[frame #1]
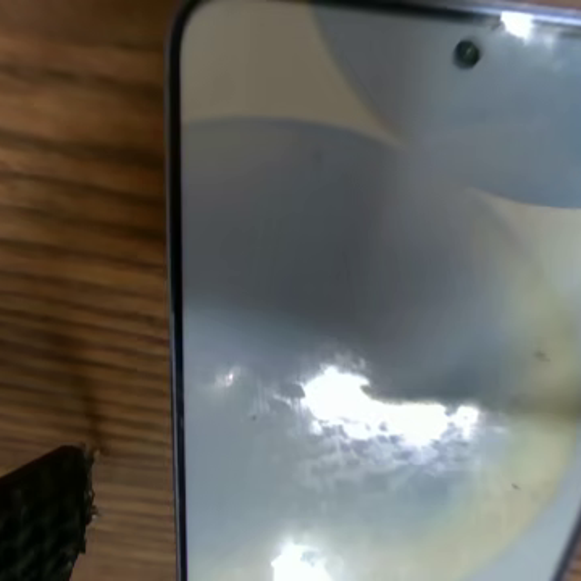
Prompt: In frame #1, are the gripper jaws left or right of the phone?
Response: left

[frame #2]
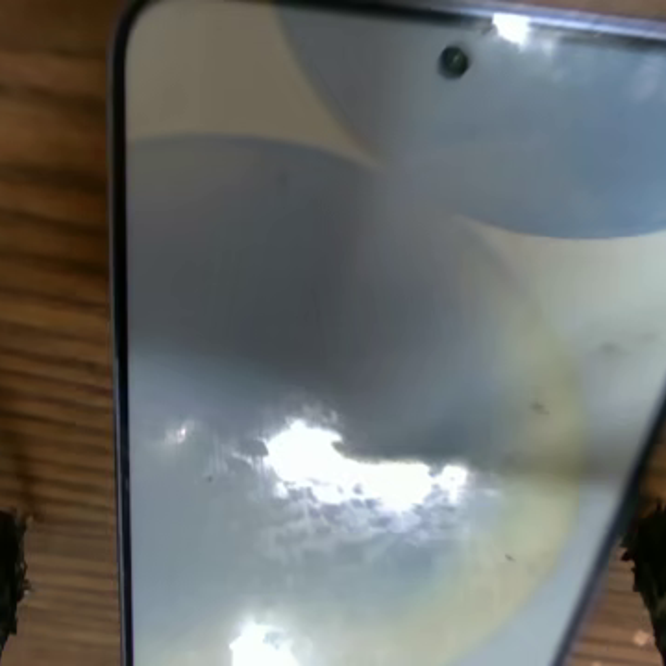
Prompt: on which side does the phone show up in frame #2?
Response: right

